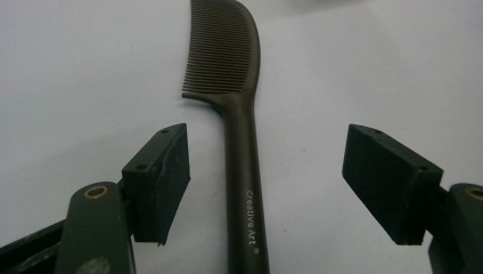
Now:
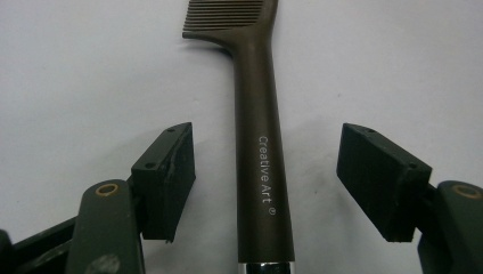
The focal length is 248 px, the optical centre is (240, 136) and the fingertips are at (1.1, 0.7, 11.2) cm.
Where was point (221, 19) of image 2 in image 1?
[214, 84]
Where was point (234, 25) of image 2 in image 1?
[224, 90]
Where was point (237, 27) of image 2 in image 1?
[227, 92]
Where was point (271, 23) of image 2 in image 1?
[254, 91]
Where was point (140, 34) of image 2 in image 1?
[144, 90]
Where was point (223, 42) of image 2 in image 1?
[216, 105]
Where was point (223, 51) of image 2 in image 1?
[215, 110]
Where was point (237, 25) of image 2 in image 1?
[227, 90]
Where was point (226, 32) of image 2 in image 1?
[218, 96]
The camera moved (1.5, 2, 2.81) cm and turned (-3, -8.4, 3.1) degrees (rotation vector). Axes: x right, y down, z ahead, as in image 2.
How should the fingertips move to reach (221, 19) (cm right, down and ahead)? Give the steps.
Same point in image 1: (214, 84)
Lens distortion: small
Corrected for the turn = (214, 84) rotated by (3, 8.4, -3.1) degrees = (247, 71)
Parallax in y = 71 − 19 = 52 px
Pixels from centre = 71 − 136 = -65 px
Depth = (focal length × move down − pixels from centre × move ahead) / parallax = (248 × 2 − (-65) × 2.81) / 52 = (496 − (-182.65)) / 52 = 678.65 / 52 = 13.1 cm
Right of the camera = (x − centre x) × depth / focal length = (221 − 240) × 13.1 / 248 = -1.0 cm
Down from the camera = (y − centre y) × depth / focal length = (19 − 136) × 13.1 / 248 = -6.2 cm
Offset = (right, down, depth) − fingertips = (-1.0, -6.2, 13.1) − (1.1, 0.7, 11.2) = (-2.1, -6.9, 1.9) cm
Between the fingers? no
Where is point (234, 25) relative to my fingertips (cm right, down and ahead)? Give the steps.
Same point in image 1: (224, 90)
Lens distortion: small
Corrected for the turn = (224, 90) rotated by (3, 8.4, -3.1) degrees = (258, 76)
Parallax in y = 76 − 25 = 51 px
Pixels from centre = 76 − 136 = -60 px
Depth = (focal length × move down − pixels from centre × move ahead) / parallax = (248 × 2 − (-60) × 2.81) / 51 = (496 − (-168.6)) / 51 = 664.6 / 51 = 13.0 cm
Right of the camera = (x − centre x) × depth / focal length = (234 − 240) × 13.0 / 248 = -0.3 cm
Down from the camera = (y − centre y) × depth / focal length = (25 − 136) × 13.0 / 248 = -5.8 cm
Offset = (right, down, depth) − fingertips = (-0.3, -5.8, 13.0) − (1.1, 0.7, 11.2) = (-1.4, -6.5, 1.8) cm
Between the fingers? no
